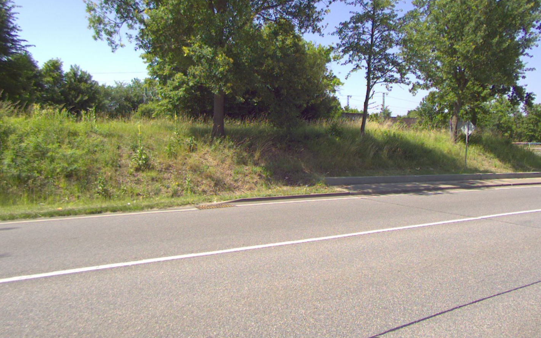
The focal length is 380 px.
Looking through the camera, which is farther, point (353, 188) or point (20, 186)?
point (353, 188)

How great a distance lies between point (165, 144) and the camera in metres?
14.2

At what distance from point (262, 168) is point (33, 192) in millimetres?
7884

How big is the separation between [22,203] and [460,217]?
10591 millimetres

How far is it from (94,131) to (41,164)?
10.4 feet

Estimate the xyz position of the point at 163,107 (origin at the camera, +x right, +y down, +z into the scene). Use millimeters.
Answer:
(-7511, -4147, 26015)

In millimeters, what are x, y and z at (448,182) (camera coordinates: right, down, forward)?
(7607, 547, 16412)

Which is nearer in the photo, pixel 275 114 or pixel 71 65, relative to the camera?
pixel 275 114

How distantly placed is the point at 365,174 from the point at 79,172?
1054cm

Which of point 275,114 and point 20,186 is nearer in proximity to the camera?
point 20,186

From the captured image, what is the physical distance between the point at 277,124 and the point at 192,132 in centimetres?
377

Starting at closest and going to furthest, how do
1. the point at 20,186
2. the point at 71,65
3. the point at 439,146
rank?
the point at 20,186, the point at 439,146, the point at 71,65

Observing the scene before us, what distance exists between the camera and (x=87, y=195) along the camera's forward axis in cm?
1108

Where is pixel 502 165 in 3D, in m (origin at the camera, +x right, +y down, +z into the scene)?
(14.77, -0.24, 24.44)

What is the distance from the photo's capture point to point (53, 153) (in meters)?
11.8

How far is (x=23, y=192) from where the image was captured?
33.5 ft

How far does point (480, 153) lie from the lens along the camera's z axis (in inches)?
1015

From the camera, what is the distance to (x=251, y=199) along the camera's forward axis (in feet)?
34.8

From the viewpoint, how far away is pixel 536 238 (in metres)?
6.86

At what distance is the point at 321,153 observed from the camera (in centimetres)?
1788

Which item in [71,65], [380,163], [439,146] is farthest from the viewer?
[71,65]

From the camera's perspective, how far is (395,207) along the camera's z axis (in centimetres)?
1010

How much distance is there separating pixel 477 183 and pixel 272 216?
12.7 metres
